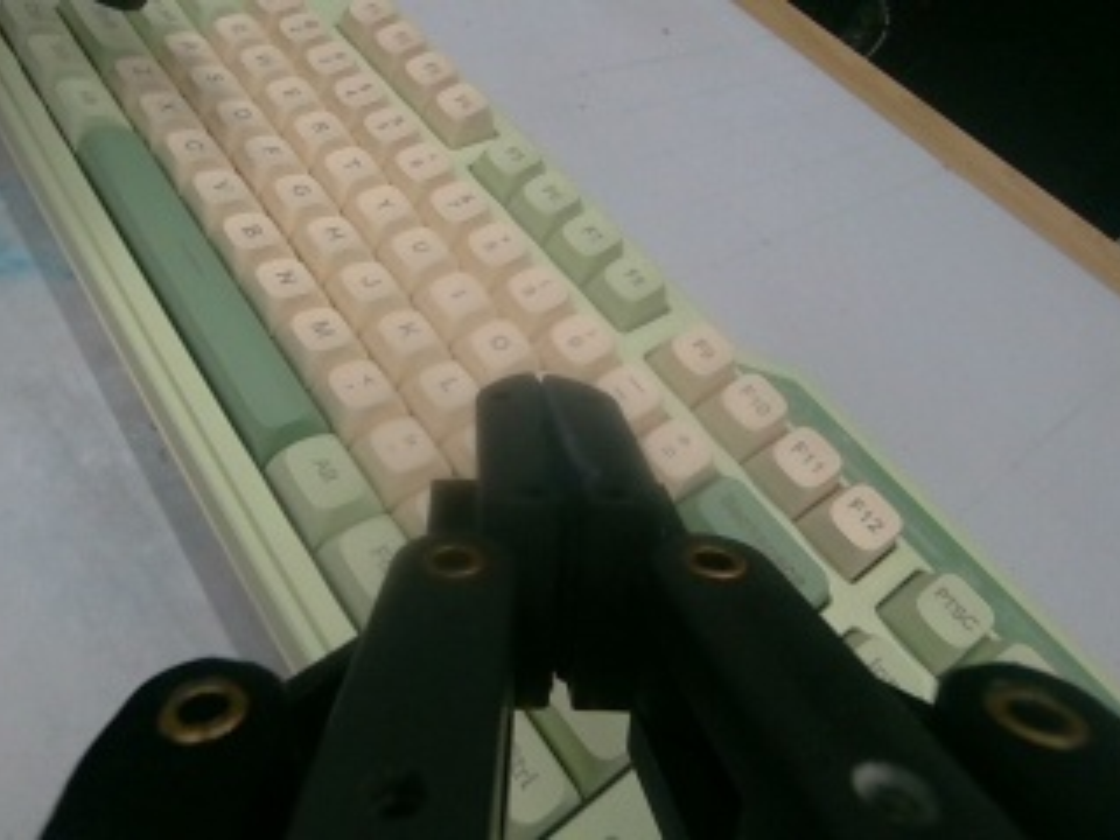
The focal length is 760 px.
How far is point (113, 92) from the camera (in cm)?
22.9
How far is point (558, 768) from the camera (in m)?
0.137
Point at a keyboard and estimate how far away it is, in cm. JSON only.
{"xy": [348, 253], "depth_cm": 20.3}
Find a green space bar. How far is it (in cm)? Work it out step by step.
Position in the image: (260, 393)
Endpoints: (167, 304), (227, 267)
Size in the image = √((227 - 167)² + (304 - 267)²) = 70 px
Physical size ≈ 1.7 cm
Depth = focal length · physical size / size in the image = 760 · 1.7 / 70 = 18.5 cm
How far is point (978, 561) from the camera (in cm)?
18.4
